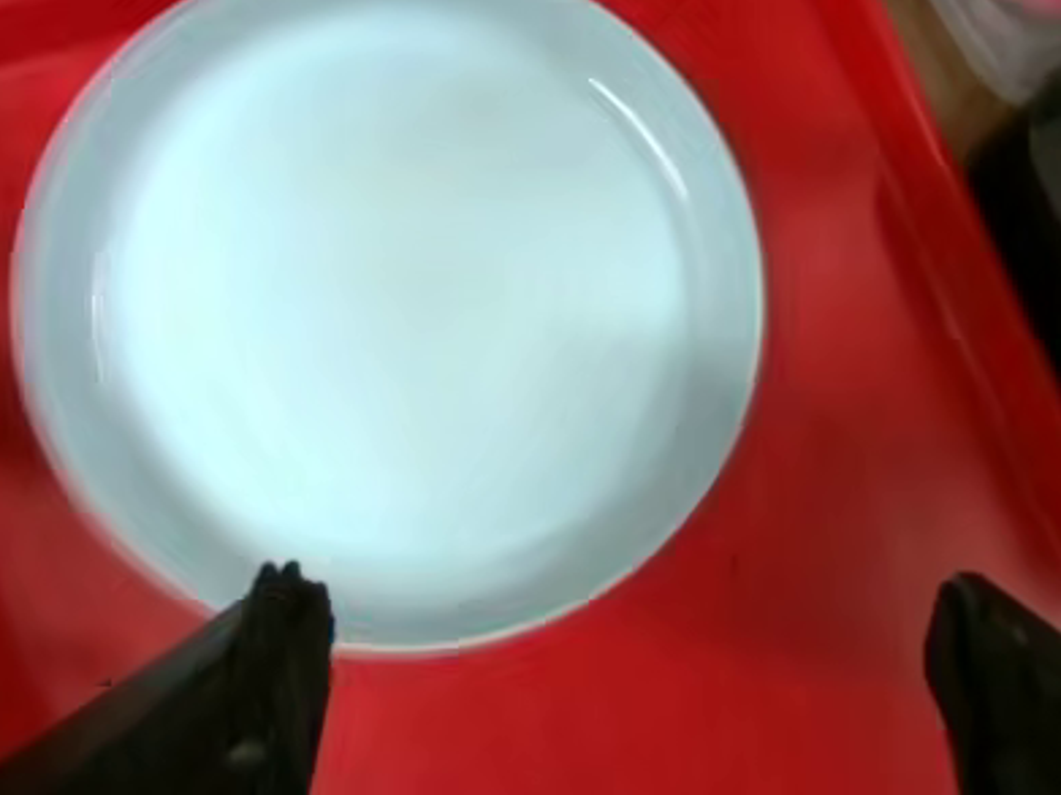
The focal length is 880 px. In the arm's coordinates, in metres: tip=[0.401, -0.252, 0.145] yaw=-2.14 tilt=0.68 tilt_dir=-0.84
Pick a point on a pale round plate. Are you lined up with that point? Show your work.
Pale round plate: at (389, 294)
Where the gripper would land, going straight down: (515, 539)
Offset right in the image: about -0.036 m
Offset up in the image: about 0.064 m
Image right, in the arm's axes = (cos(yaw), sin(yaw)) = (cos(-2.14), sin(-2.14)) = (-0.539, -0.842)
Image up, in the arm's axes = (-sin(yaw), cos(yaw)) = (0.842, -0.539)
Move = offset right * image right + offset up * image up = -0.036 * (-0.539, -0.842) + 0.064 * (0.842, -0.539) = (0.073, -0.004) m
Goal = tip + move = (0.401, -0.252) + (0.073, -0.004) = (0.474, -0.256) m
Length of the move = sqrt(0.073^2 + (-0.004)^2) = 0.073 m
Lined up (within 0.02 m)? 0.073 >= 0.02, so no
